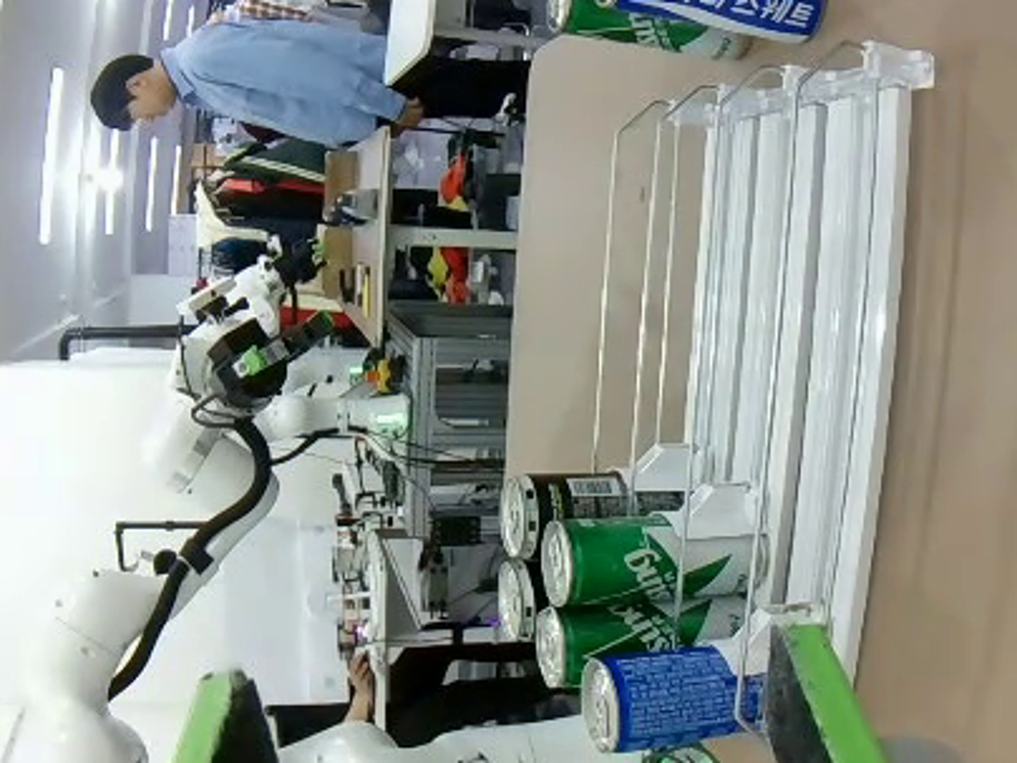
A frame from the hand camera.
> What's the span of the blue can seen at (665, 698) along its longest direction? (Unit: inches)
3.4in
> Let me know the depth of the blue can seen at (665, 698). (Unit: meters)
0.461m
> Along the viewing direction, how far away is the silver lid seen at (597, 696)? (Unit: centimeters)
47.6cm
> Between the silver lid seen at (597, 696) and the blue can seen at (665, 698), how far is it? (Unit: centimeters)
3.8cm
